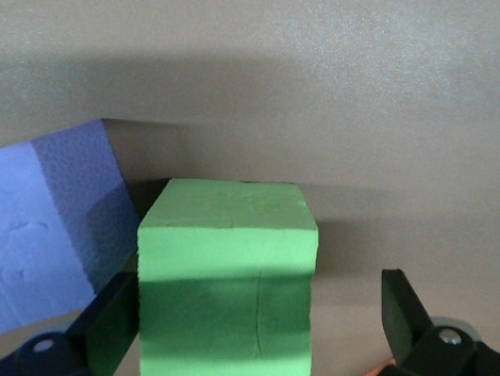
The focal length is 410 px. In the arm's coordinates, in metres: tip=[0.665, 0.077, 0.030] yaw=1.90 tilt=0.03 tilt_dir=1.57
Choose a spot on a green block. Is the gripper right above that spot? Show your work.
Green block: at (228, 291)
Going straight down, the gripper lands at: (261, 277)
Gap right in the picture: about -0.010 m
Gap up in the picture: about 0.009 m (measured parallel to the ground, though from here the point appears below the landing spot)
Picture right, in the arm's axes = (cos(yaw), sin(yaw)) = (cos(1.90), sin(1.90)) = (-0.323, 0.946)
Picture up, in the arm's axes = (-sin(yaw), cos(yaw)) = (-0.946, -0.323)
Move = gap right * picture right + gap up * picture up = -0.010 * (-0.323, 0.946) + 0.009 * (-0.946, -0.323) = (-0.005, -0.012) m
Goal = tip + move = (0.665, 0.077) + (-0.005, -0.012) = (0.660, 0.065) m
Distance to move = sqrt((-0.005)^2 + (-0.012)^2) = 0.013 m
Lined up (within 0.02 m)? 0.013 < 0.02, so yes
